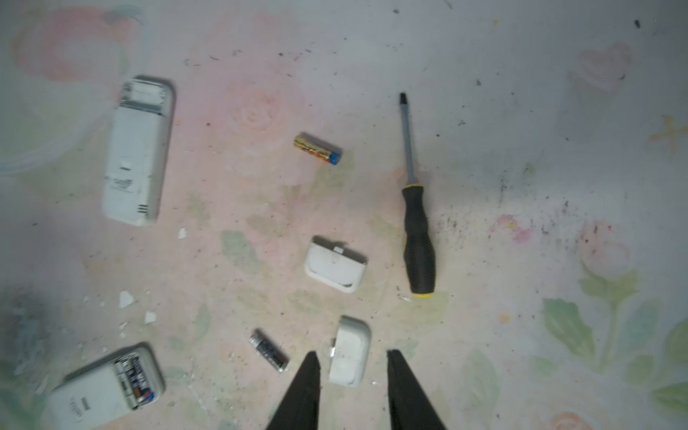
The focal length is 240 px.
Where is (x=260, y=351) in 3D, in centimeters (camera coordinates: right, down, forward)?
(-8.5, 11.3, 23.0)

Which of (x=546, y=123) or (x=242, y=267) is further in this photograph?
(x=242, y=267)

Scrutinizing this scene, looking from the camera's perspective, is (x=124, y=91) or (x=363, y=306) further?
(x=124, y=91)

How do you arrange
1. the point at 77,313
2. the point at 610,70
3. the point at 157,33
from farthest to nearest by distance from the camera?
the point at 77,313 > the point at 157,33 > the point at 610,70

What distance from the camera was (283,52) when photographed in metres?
0.23

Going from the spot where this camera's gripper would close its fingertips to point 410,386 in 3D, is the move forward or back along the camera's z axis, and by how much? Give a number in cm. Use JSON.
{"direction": "back", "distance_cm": 2.0}

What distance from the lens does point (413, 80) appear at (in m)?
0.21

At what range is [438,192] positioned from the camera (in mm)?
208

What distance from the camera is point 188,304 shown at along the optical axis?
252mm

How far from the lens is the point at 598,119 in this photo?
0.19 metres

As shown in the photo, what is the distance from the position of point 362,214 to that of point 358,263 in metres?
0.04

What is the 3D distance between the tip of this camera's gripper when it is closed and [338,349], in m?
0.13

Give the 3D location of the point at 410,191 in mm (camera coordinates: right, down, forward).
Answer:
(49, -26, 197)

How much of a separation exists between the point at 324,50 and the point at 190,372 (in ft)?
1.08

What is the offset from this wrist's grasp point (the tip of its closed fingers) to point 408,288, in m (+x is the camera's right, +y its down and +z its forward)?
(0.053, 0.002, 0.120)

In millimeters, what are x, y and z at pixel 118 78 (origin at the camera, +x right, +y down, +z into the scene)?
(-247, -146, 258)

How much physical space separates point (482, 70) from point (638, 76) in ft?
0.36

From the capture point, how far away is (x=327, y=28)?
0.22 metres

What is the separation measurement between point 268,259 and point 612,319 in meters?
0.29

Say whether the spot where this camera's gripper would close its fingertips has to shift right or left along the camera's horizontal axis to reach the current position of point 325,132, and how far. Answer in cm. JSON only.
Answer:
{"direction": "left", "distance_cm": 2.1}

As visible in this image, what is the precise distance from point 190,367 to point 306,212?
199 mm

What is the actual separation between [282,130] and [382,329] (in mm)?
196

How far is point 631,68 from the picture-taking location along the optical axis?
18.2cm

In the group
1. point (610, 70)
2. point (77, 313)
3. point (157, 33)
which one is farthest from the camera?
point (77, 313)

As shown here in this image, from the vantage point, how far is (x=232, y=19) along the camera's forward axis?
9.24 inches

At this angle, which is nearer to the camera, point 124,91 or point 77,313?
point 124,91

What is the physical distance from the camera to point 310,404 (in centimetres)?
7.4
